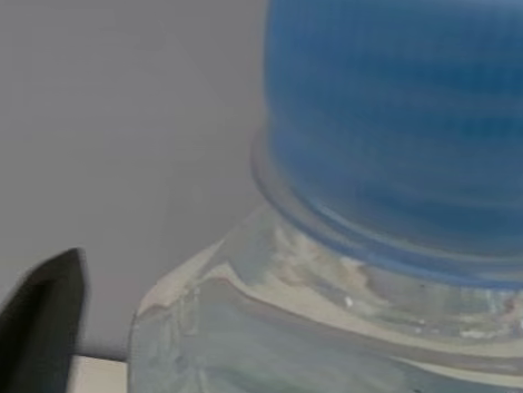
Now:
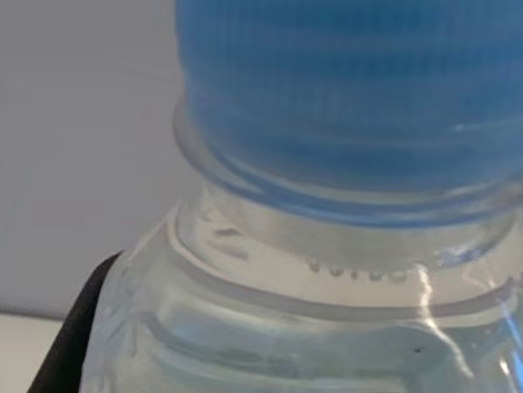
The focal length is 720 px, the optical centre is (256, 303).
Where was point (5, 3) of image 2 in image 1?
out of view
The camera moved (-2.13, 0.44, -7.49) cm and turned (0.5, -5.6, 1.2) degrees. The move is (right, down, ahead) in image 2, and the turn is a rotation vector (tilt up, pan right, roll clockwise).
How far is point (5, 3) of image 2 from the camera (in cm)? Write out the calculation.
In image 1: out of view, so can't triangulate
Depth by eye ≈ 26.7 cm
